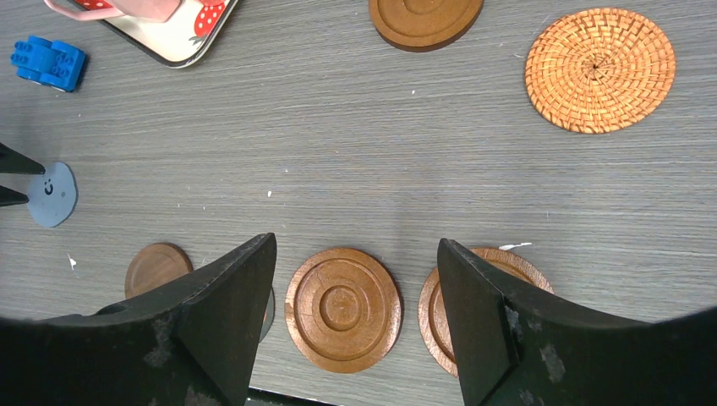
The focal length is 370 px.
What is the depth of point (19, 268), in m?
0.466
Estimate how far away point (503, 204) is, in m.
0.306
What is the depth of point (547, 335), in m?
0.063
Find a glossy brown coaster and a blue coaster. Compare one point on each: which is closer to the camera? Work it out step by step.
Glossy brown coaster: at (342, 308), depth ≈ 33.1 cm
Blue coaster: at (53, 186), depth ≈ 46.5 cm
Depths: 33.1 < 46.5
Answer: glossy brown coaster
